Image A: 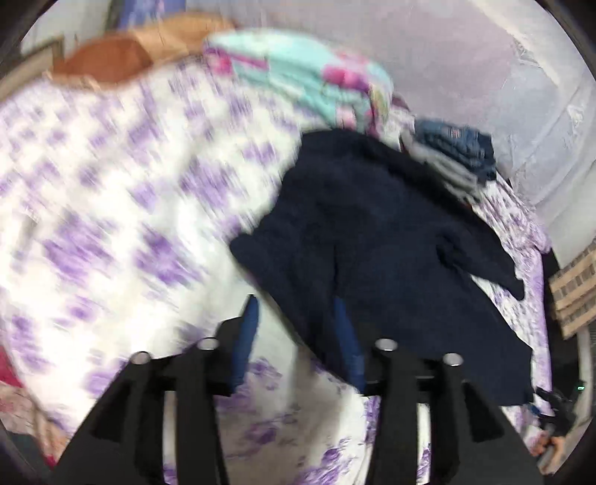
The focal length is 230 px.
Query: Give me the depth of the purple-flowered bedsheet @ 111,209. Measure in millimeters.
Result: 146 mm
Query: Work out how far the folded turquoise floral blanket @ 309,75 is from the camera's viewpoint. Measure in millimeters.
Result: 349 mm
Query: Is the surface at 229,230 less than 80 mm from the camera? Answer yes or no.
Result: no
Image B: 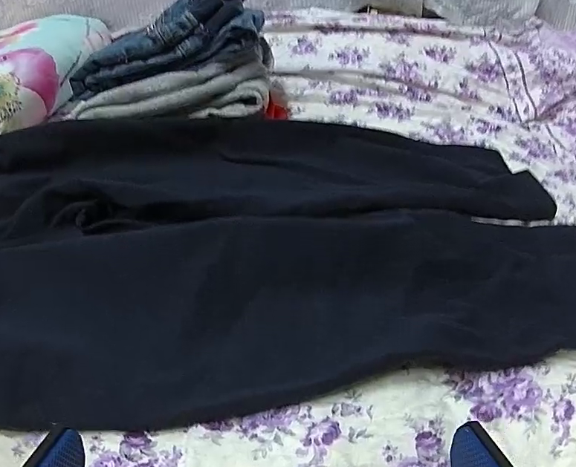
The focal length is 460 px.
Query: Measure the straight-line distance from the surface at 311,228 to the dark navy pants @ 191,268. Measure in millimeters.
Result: 90 mm
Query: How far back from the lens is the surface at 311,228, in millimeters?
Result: 328 mm
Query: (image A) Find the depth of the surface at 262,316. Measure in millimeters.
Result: 157 mm
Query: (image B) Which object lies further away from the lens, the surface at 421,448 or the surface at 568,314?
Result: the surface at 568,314
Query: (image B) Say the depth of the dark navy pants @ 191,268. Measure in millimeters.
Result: 300 mm
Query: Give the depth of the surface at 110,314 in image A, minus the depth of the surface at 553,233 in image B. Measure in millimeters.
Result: -278 mm
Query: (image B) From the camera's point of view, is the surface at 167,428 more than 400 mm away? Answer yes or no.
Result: no
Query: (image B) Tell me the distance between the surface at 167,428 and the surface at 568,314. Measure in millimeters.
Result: 291 mm
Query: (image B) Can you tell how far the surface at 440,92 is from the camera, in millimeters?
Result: 664 mm
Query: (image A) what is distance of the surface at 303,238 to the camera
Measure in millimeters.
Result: 197 mm
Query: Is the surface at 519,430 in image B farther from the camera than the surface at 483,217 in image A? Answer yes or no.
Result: no
